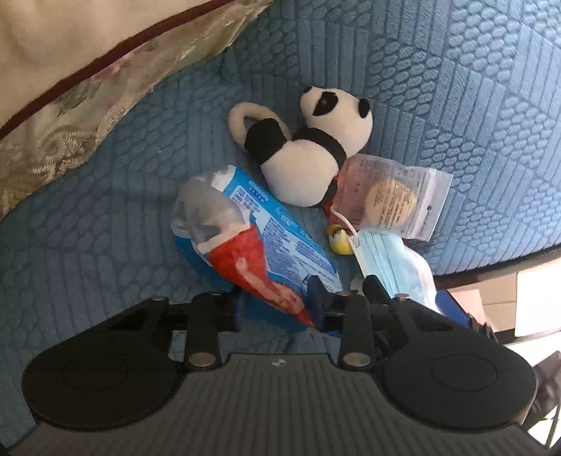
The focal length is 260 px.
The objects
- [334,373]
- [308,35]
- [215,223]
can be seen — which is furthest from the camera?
[308,35]

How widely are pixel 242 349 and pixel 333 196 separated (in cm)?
15.4

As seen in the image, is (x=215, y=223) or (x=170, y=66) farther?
(x=170, y=66)

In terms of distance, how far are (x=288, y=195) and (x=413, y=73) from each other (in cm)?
14.5

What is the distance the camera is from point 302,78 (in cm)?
20.6

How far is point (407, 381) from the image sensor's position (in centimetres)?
4.8

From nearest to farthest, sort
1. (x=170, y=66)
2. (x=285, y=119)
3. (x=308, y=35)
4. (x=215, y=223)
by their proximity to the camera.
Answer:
(x=215, y=223)
(x=170, y=66)
(x=308, y=35)
(x=285, y=119)

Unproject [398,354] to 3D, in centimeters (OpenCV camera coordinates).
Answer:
(3.1, 3.6, 5.8)

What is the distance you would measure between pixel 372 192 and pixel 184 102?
185 millimetres

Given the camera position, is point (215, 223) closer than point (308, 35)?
Yes

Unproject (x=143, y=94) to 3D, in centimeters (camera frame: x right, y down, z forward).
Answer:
(-9.3, -8.5, 14.7)

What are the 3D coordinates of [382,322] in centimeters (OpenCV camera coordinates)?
(3.7, 3.7, 8.5)

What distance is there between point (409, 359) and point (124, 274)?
0.15 metres

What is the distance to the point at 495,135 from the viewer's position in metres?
0.16

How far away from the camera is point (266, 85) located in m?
0.22

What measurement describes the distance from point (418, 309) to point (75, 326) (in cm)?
17.4

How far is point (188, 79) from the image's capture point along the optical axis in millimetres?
191

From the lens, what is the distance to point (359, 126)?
19.0cm

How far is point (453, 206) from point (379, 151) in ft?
0.33

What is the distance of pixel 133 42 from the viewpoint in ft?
0.27

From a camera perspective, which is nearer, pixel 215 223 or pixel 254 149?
pixel 215 223

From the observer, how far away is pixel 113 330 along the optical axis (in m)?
0.06

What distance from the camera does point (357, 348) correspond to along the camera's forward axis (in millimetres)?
65
